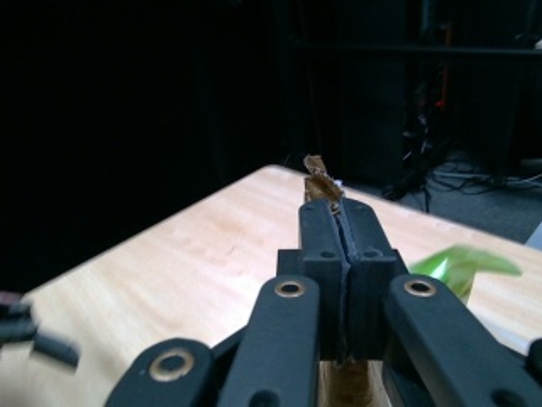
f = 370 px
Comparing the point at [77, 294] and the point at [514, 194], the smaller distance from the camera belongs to the point at [77, 294].
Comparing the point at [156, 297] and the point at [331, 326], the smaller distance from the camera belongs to the point at [331, 326].
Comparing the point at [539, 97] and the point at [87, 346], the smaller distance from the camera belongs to the point at [87, 346].
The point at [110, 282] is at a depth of 51 centimetres.
